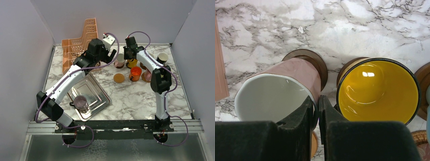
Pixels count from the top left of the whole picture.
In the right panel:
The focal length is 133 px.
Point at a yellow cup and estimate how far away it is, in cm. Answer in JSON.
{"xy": [376, 90], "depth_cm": 22.2}
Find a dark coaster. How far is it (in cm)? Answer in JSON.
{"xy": [315, 58], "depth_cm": 23.1}
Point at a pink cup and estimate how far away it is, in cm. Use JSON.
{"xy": [275, 90], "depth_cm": 17.2}
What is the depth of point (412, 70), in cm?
22.1
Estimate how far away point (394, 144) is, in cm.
3.1
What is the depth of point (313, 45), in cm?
23.3
